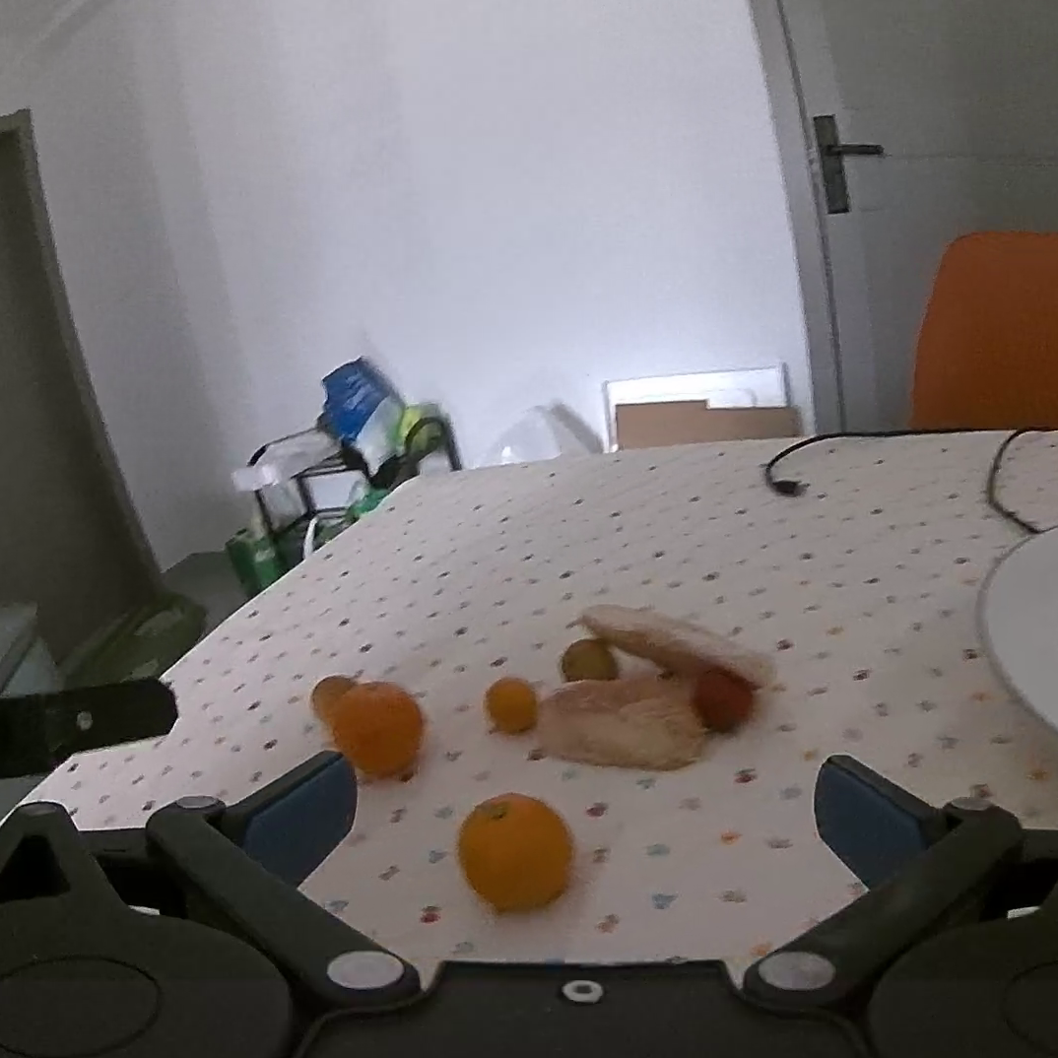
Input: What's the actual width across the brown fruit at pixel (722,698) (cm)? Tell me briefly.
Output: Probably around 2.5 cm.
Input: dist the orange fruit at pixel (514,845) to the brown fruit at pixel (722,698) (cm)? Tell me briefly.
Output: Roughly 10.8 cm.
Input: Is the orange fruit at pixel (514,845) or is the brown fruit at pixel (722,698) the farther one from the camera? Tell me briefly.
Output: The brown fruit, it's more distant.
